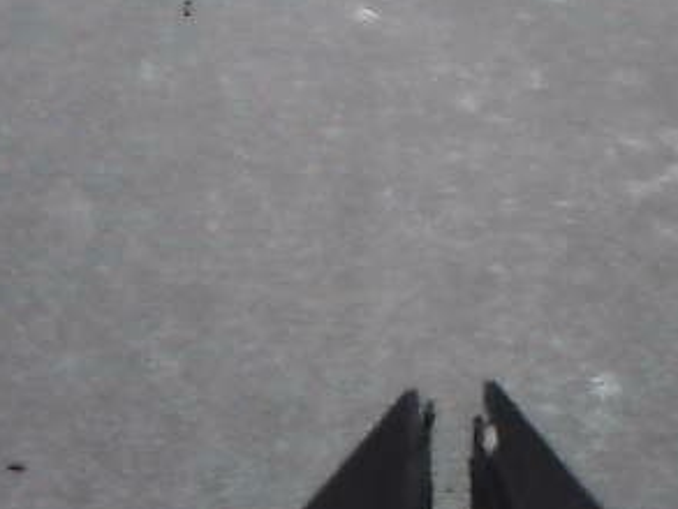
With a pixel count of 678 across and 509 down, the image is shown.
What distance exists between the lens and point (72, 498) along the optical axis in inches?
10.01

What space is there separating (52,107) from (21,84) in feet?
0.064

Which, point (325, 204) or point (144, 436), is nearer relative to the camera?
point (144, 436)

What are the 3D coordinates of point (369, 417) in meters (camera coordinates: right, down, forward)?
(0.008, 0.042, 0.279)

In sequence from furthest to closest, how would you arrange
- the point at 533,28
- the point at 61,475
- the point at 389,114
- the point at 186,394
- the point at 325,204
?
1. the point at 533,28
2. the point at 389,114
3. the point at 325,204
4. the point at 186,394
5. the point at 61,475

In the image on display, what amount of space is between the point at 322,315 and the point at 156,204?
2.89 inches

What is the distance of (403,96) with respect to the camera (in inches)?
16.39

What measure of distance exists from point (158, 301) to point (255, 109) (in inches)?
4.45

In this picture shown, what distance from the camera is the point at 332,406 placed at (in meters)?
0.282

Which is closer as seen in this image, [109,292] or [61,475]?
[61,475]

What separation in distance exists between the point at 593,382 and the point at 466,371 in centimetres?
3.6

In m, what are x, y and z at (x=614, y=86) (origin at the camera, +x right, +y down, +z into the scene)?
(0.118, -0.072, 0.441)

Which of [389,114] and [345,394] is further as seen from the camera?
[389,114]

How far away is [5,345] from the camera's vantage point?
11.46 inches

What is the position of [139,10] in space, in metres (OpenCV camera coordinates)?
(-0.085, -0.104, 0.453)

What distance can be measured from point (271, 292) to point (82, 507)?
0.285 feet

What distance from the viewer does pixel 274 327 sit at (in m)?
0.304

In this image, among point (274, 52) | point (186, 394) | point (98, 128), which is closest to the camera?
point (186, 394)

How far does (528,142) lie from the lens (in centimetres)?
39.7

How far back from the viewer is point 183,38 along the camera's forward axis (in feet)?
1.434

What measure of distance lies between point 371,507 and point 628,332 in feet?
0.759

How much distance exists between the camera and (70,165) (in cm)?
35.9

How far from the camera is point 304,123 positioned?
39.3 centimetres
